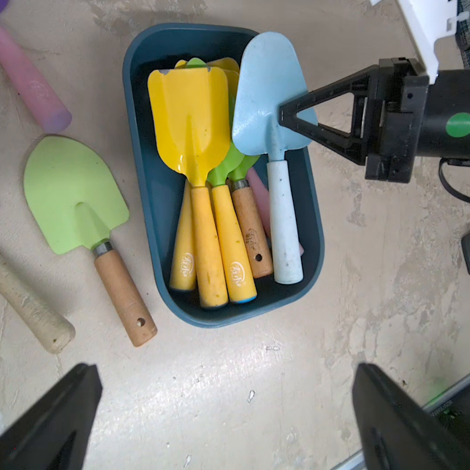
With the light blue shovel @ <266, 81> as the fixed target, is the light green shovel @ <75, 193> moved down or up in the image?
=> up
If the light green shovel @ <75, 193> were picked up and set down at the light blue shovel @ <266, 81>, which way would it have moved across the image: left or right?
=> right
Would a 30 centimeters forward shift leave the gripper's fingertips short of the light green shovel @ <75, 193>?
=> no
